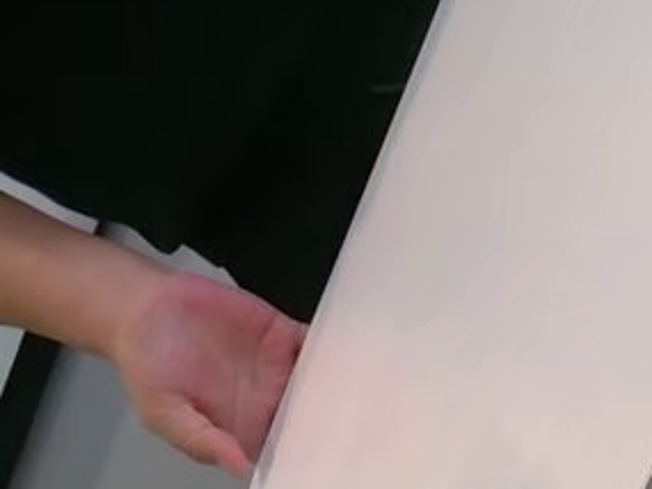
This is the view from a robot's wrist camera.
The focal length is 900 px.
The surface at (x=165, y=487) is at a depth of 137 centimeters.
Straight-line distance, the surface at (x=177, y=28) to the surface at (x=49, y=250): 15 centimeters.
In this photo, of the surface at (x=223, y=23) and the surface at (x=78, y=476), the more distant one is the surface at (x=78, y=476).
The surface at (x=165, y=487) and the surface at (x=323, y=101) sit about 94 centimeters from each other.
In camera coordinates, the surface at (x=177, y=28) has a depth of 56 centimeters.
